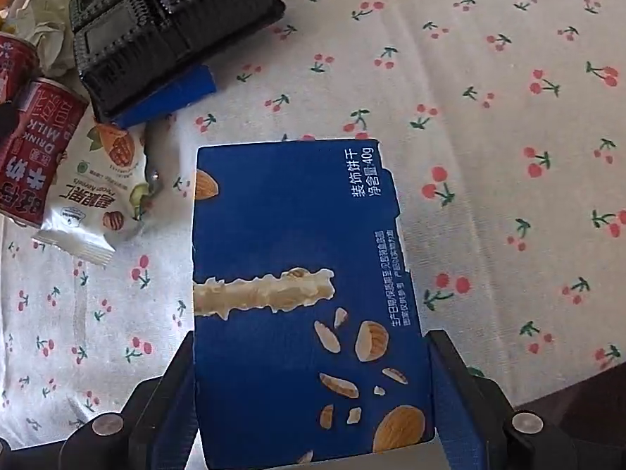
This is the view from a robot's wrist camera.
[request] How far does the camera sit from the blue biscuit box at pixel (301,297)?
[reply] 0.109 m
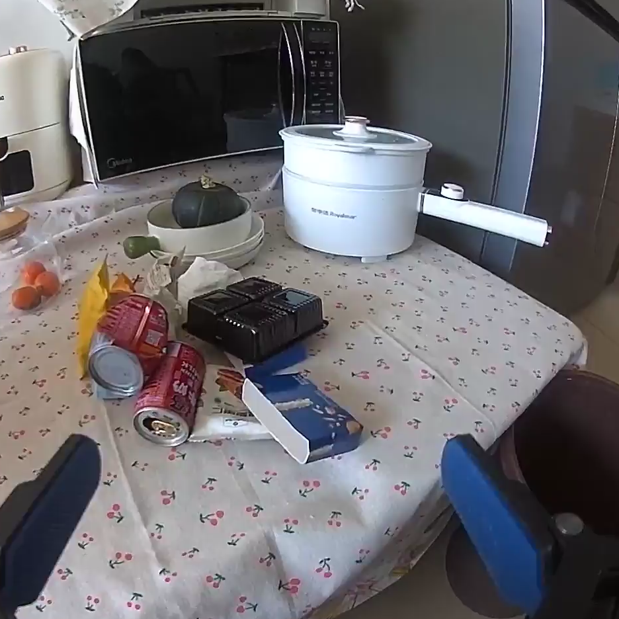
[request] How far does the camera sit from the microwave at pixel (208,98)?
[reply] 0.582 m
